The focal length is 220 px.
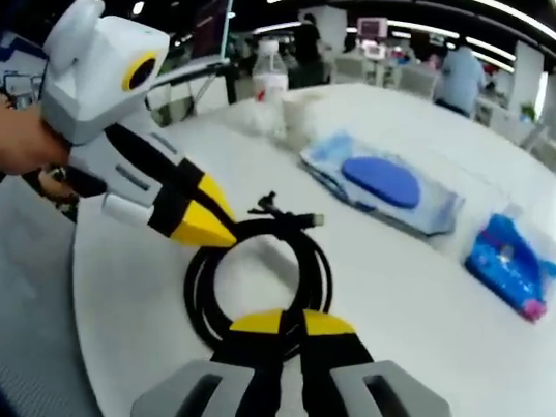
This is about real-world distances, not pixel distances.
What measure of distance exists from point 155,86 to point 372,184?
55.3 centimetres

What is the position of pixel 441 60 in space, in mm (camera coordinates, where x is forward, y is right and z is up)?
(1549, 1851, 1742)

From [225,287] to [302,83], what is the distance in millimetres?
3684

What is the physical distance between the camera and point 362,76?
7.596 ft

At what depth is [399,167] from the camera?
0.26m

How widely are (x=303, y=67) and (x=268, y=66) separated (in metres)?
3.40

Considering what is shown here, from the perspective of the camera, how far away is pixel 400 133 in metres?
0.39

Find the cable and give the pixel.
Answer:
(258, 277)

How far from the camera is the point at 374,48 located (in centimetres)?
245.5

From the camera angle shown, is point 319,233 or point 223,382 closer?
point 223,382

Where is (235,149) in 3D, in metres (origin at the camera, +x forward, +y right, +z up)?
(0.358, -0.072, 0.100)

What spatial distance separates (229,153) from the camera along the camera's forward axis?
0.35 meters

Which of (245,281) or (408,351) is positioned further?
(245,281)

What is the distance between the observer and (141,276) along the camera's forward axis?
6.86 inches

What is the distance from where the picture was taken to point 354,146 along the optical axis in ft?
1.02

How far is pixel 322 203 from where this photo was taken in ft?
0.77

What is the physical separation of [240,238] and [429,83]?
2.57 metres

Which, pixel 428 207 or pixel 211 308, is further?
pixel 428 207
